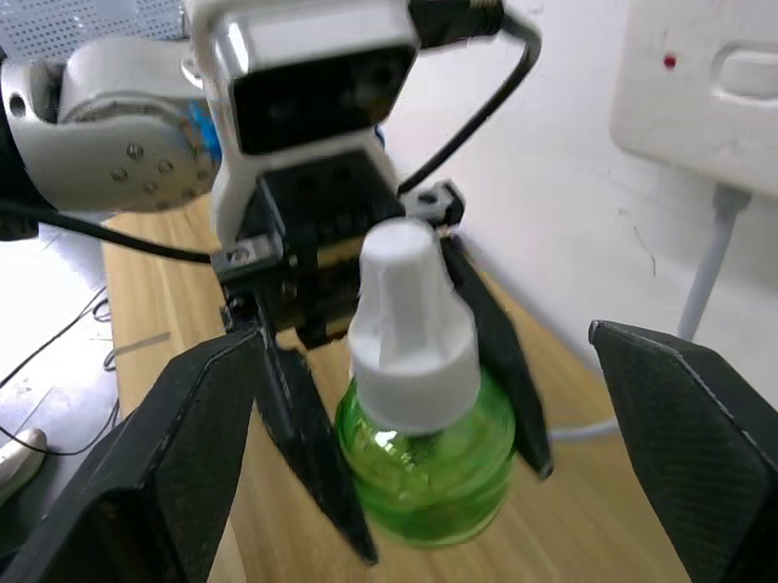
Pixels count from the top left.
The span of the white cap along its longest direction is 4.4 cm.
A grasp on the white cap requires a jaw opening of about 2.6 cm.
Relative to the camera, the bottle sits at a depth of 9.7 cm.
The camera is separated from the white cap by 9.2 cm.
